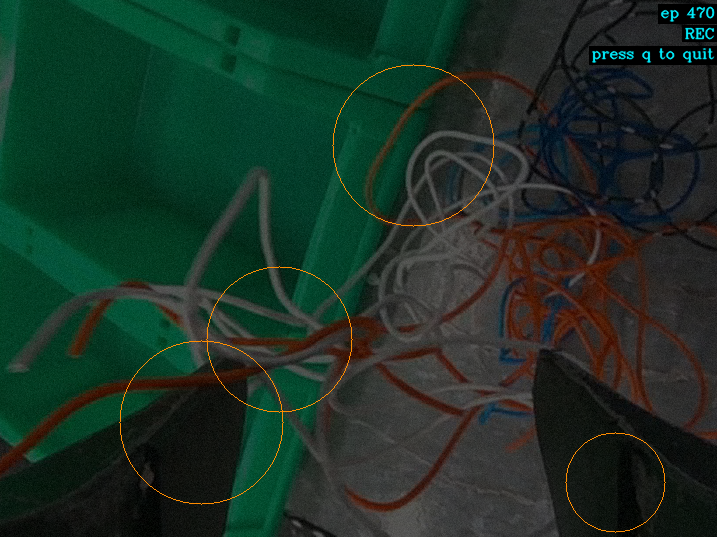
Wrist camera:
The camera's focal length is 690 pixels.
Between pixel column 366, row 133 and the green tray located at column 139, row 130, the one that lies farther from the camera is the green tray located at column 139, row 130.
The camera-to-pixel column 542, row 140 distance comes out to 27.0 centimeters.
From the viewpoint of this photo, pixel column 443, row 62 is 25.9 centimeters away.
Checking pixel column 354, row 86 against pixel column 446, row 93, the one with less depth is pixel column 354, row 86.
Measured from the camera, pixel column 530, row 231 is 27.6 centimeters away.
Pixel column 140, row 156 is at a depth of 38.3 centimeters.
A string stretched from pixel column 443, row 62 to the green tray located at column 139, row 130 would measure 19.4 centimeters.
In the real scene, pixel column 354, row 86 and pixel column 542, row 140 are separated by 7.9 centimeters, point to point.
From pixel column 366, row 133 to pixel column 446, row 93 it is 4.8 centimeters.
